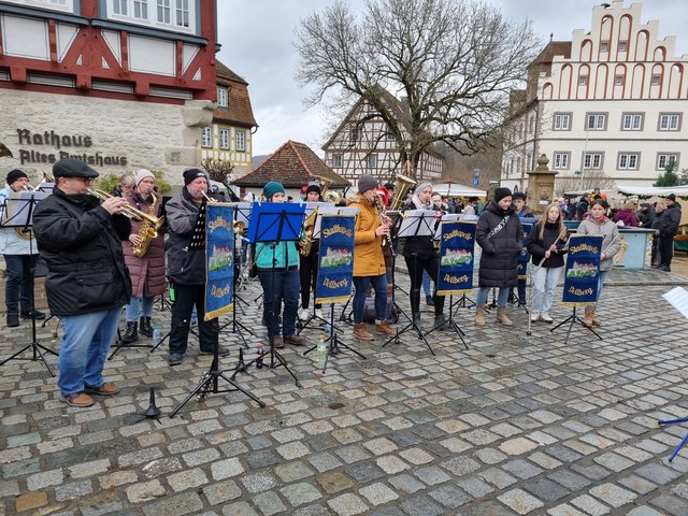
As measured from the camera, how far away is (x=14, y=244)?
266 inches

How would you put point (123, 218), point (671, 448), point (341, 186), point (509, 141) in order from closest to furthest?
point (671, 448)
point (123, 218)
point (509, 141)
point (341, 186)

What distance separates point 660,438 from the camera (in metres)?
4.04

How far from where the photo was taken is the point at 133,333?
611cm

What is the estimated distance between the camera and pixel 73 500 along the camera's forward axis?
9.88ft

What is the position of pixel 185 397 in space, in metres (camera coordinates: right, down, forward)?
(-1.49, 1.31, 4.60)

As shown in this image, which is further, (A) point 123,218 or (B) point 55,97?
(B) point 55,97

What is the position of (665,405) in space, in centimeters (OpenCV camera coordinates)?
(308, 142, 468)

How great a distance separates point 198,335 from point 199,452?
8.78 feet

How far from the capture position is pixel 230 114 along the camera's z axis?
128 feet

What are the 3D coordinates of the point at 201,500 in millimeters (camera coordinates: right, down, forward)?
(-886, 1508, 3039)

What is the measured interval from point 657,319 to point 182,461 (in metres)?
8.01

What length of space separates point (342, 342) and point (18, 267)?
15.6 feet

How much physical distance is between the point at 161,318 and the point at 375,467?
504 centimetres

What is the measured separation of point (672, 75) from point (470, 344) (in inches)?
2096

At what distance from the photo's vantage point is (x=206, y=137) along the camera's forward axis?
37375 mm

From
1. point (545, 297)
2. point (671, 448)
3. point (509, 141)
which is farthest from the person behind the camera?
point (509, 141)

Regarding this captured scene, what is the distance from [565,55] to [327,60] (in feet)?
122

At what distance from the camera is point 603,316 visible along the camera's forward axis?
27.3 feet

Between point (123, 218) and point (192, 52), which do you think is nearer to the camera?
point (123, 218)

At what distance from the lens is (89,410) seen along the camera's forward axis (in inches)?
168

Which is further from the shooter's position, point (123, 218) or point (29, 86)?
point (29, 86)

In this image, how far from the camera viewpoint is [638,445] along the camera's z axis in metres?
3.91
